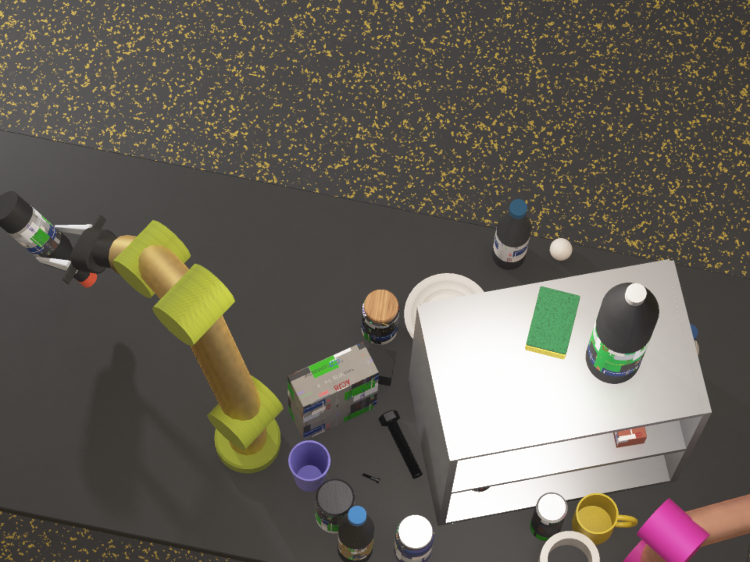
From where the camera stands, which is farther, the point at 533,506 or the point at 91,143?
the point at 91,143

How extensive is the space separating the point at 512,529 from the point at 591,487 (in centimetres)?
15.5

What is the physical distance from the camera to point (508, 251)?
451.4 cm

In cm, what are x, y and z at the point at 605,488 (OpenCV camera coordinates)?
(39.7, 35.7, 445.6)

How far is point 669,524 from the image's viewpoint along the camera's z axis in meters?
4.075

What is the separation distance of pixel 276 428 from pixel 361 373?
22.5 centimetres

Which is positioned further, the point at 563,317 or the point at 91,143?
the point at 91,143

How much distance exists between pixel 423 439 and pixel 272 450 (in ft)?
0.851

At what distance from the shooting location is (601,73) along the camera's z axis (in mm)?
5411

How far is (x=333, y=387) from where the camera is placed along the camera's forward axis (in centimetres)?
430.8

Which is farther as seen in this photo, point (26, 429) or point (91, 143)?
point (91, 143)

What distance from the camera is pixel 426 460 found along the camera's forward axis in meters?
4.425

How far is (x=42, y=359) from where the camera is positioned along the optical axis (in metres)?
4.524

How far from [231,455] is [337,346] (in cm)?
27.9

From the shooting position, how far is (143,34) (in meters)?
5.418

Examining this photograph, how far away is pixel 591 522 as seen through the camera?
4445 mm

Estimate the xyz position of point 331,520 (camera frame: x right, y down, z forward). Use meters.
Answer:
(-0.073, 0.401, 4.343)
